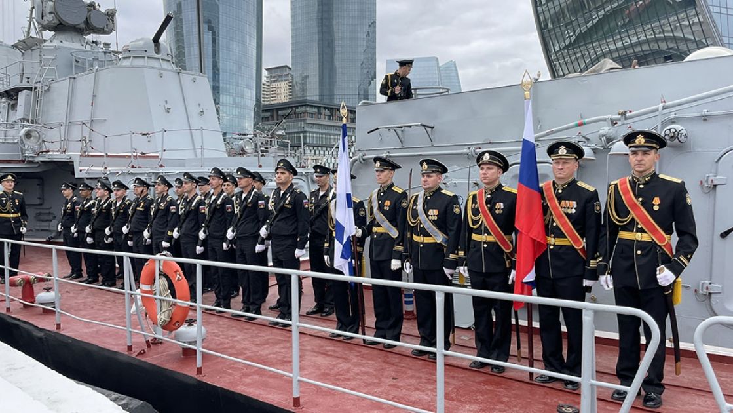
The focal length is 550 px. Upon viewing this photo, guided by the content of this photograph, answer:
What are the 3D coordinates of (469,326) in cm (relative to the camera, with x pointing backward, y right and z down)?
(-509, 95, 111)

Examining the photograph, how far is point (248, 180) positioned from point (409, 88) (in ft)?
8.05

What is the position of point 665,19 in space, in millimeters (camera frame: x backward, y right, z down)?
(-33406, 18197, -11328)

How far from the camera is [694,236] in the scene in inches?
124

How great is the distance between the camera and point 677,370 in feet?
11.3

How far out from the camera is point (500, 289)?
4102 millimetres

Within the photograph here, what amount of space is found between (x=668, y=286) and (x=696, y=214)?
4.16ft

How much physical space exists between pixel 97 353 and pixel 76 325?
95 cm

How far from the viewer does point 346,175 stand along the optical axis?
4660 millimetres

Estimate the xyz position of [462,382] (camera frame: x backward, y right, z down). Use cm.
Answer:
(-366, 64, 117)

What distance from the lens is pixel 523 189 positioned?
372cm

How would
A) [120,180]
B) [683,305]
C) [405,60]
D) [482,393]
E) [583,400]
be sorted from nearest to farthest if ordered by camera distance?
[583,400] → [482,393] → [683,305] → [405,60] → [120,180]

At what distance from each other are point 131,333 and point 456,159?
3.60 m

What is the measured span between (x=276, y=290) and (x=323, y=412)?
4137 mm

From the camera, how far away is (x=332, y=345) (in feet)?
15.3

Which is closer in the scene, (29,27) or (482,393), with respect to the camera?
(482,393)

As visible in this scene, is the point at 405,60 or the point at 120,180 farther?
the point at 120,180

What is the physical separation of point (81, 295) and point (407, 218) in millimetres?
4755

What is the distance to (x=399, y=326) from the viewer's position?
4.78 metres

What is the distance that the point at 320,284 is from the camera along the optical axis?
5973mm

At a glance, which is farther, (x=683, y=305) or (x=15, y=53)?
(x=15, y=53)

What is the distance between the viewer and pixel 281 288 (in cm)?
580

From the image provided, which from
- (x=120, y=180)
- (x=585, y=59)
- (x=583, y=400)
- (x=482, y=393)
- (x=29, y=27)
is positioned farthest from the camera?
(x=585, y=59)
